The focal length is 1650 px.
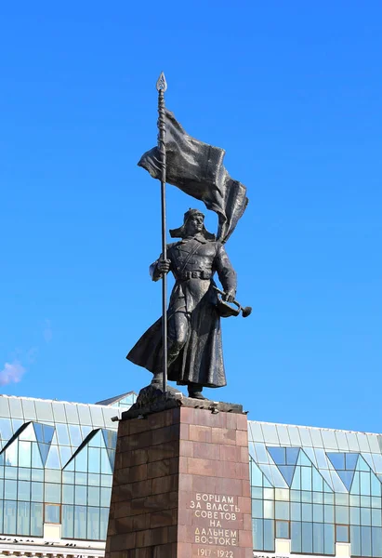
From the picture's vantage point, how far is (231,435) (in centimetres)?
3369

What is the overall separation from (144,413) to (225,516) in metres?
2.78

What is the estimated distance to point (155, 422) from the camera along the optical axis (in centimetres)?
3356

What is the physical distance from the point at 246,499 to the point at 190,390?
2854 millimetres

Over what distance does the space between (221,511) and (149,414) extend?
2.58 metres

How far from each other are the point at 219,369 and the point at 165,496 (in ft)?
11.6

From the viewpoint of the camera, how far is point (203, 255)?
3538 centimetres

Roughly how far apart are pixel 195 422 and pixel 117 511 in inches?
103

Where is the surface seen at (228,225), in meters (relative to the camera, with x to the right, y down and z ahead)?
(0.82, -1.18, 36.62)

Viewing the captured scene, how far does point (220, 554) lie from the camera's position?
1281 inches

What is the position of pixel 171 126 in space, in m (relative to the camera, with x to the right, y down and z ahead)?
(-0.43, -3.38, 36.72)

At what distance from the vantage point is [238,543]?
3291 cm

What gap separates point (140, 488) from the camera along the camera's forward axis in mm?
33375

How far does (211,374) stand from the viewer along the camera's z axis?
114 ft

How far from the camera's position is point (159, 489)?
32.8 meters

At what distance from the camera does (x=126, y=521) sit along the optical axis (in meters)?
33.6

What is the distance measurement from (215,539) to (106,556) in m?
2.68

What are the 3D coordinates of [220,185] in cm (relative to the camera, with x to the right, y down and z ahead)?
(67, -209, 3697)
